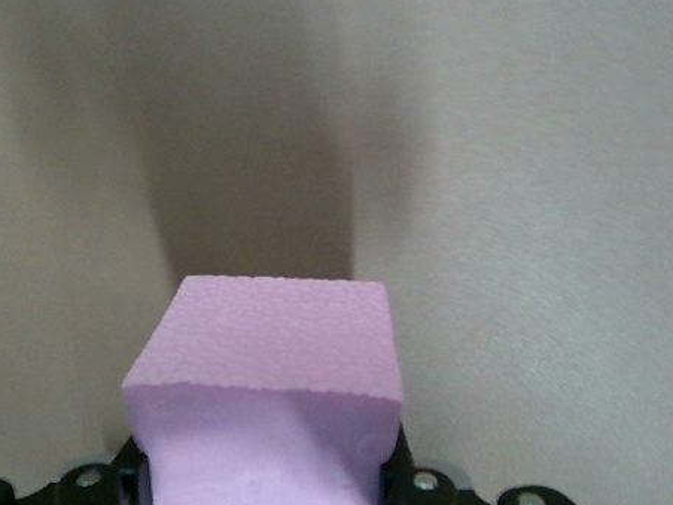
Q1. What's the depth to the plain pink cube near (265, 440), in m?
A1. 0.119 metres

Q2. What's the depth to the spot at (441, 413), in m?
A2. 0.227 metres

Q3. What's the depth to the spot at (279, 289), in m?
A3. 0.159 metres

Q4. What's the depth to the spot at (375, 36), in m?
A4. 0.185 metres

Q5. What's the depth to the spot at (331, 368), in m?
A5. 0.123 metres

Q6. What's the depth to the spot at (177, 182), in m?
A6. 0.207 metres

